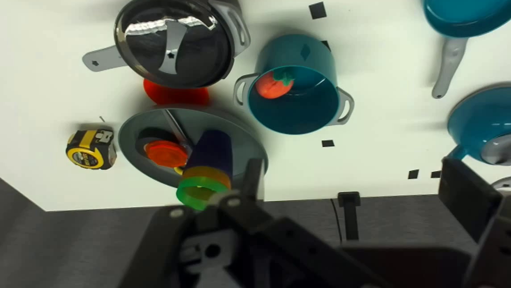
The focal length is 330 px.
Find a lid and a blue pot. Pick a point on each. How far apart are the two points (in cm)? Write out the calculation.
Lid: pixel (175, 47), depth ≈ 33.5 cm
Blue pot: pixel (306, 110), depth ≈ 45.7 cm
Difference in the image plane ≈ 15.3 cm
Depth difference = 45.7 - 33.5 = 12.2 cm
Total distance = √(difference in the image plane² + depth difference²) = √(15.3² + 12.2²) = 19.6 cm
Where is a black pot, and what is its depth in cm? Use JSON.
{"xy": [181, 30], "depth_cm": 32.1}
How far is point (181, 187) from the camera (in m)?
0.465
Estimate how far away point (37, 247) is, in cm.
111.4
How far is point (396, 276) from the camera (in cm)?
8.4
